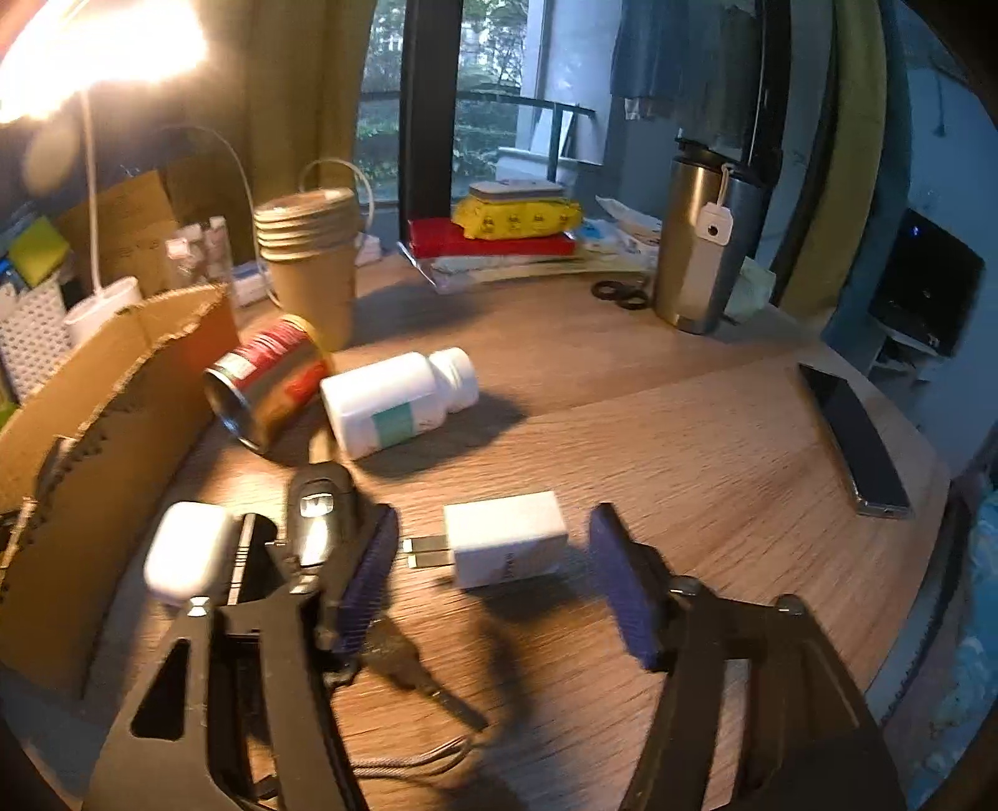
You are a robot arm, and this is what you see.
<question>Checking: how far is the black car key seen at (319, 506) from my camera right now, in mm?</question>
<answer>Approximately 148 millimetres</answer>
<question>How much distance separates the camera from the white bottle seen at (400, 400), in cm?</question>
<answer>Approximately 17.6 centimetres</answer>
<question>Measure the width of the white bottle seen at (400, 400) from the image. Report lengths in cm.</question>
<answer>Approximately 4.0 centimetres</answer>
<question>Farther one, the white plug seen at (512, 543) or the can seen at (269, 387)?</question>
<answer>The can</answer>
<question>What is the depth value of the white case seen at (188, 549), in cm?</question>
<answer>Approximately 11.5 centimetres</answer>
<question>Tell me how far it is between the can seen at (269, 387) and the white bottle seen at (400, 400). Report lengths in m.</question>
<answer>Approximately 0.069 metres</answer>
